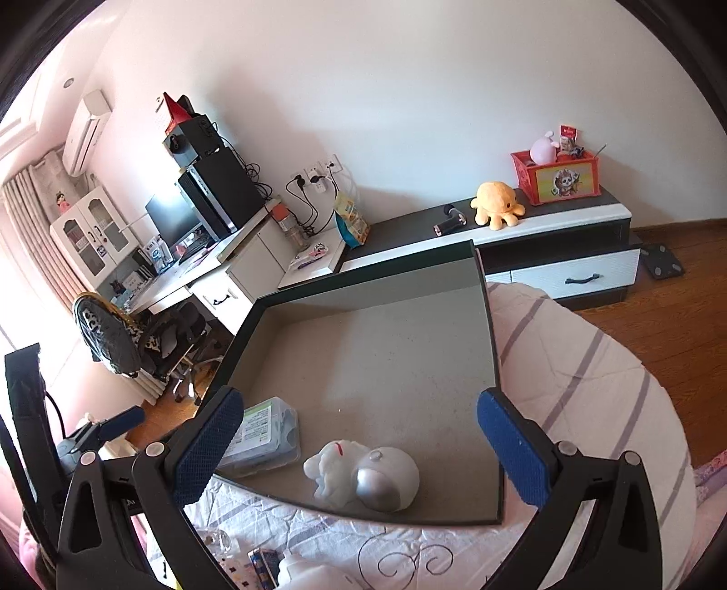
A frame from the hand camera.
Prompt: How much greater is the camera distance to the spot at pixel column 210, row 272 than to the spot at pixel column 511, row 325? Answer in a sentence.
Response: The spot at pixel column 210, row 272 is more remote from the camera than the spot at pixel column 511, row 325 by 795mm.

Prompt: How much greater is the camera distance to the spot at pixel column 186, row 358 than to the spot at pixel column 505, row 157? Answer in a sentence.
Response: The spot at pixel column 186, row 358 is more remote from the camera than the spot at pixel column 505, row 157 by 761mm.

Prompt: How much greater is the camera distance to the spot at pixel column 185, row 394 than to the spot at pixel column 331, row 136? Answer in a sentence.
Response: The spot at pixel column 185, row 394 is more remote from the camera than the spot at pixel column 331, row 136 by 670mm.

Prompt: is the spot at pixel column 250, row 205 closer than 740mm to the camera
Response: No

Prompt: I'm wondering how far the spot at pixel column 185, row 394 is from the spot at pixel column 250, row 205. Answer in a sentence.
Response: The segment joining the spot at pixel column 250, row 205 and the spot at pixel column 185, row 394 has a length of 1441mm.

